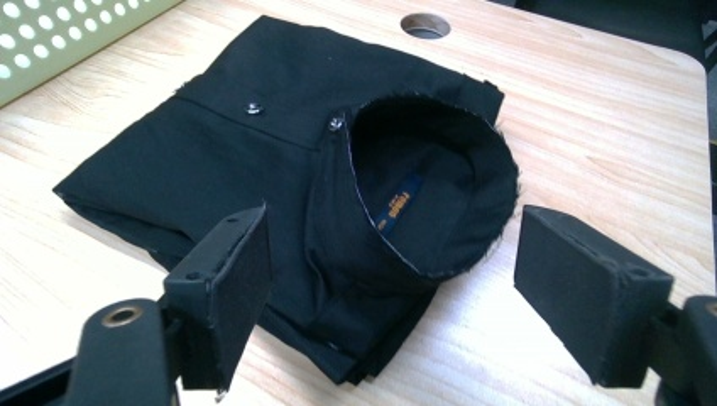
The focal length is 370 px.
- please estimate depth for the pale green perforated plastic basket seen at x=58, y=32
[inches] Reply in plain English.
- The estimated depth of the pale green perforated plastic basket seen at x=58, y=32 from the camera is 11.2 in.
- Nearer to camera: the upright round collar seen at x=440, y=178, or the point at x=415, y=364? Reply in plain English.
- Weighing the upright round collar seen at x=440, y=178 against the point at x=415, y=364 for camera distance, the nearer is the point at x=415, y=364.
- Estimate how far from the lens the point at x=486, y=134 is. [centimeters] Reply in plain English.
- The point at x=486, y=134 has a depth from the camera of 21.3 cm.
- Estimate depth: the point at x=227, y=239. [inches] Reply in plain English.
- Measured from the camera, the point at x=227, y=239 is 3.2 in away.
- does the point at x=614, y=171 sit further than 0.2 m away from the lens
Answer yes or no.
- Yes.
